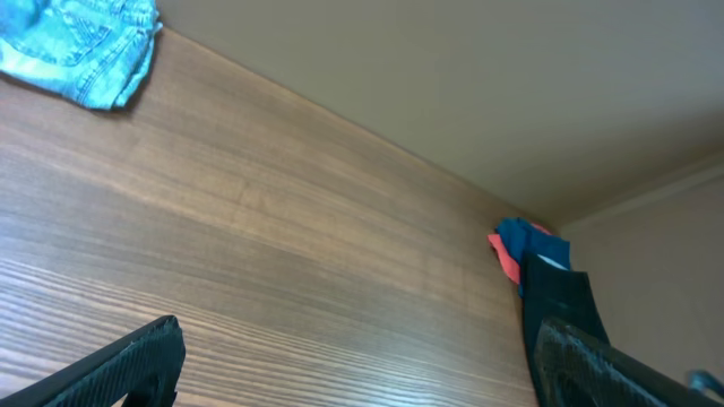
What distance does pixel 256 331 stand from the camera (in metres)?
0.479

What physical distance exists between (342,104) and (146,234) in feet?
1.571

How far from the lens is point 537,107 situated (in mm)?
775

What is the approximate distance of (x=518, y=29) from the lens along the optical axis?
644 millimetres

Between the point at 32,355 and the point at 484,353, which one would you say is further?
the point at 484,353

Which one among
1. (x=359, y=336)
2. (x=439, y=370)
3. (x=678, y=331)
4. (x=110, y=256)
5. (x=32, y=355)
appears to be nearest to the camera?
(x=32, y=355)

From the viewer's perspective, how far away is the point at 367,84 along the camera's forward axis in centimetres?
75.2

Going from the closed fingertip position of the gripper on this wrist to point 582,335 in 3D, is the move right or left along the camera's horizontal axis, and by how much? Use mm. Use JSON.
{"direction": "right", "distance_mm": 48}

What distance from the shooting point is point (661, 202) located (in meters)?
0.914

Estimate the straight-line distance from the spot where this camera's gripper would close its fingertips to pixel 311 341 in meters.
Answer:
0.453

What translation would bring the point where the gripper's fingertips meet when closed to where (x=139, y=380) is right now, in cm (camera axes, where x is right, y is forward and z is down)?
(-4.7, -1.7, 0.4)

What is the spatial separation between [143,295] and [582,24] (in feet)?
2.592

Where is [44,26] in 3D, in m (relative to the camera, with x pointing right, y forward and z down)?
(-0.454, 0.519, -0.255)

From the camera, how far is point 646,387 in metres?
0.060

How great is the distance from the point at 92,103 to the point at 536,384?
0.893 metres

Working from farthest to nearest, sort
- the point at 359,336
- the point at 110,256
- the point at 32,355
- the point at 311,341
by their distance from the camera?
the point at 359,336
the point at 311,341
the point at 110,256
the point at 32,355

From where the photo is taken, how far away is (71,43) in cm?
52.3

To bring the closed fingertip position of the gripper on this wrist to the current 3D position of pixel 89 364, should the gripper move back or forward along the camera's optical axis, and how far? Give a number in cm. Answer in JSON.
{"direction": "back", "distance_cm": 2.9}

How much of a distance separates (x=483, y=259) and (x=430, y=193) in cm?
19.3

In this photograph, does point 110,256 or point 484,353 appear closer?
point 110,256

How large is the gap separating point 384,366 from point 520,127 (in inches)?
23.32

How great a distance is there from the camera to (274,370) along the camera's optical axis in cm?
46.6

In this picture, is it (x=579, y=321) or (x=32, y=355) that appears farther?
(x=579, y=321)

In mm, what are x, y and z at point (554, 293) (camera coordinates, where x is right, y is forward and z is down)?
(443, 840, 204)

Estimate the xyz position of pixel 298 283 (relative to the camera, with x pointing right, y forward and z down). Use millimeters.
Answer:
(-97, 550, 117)

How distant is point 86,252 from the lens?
1.379 ft

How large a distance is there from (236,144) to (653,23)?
73.9cm
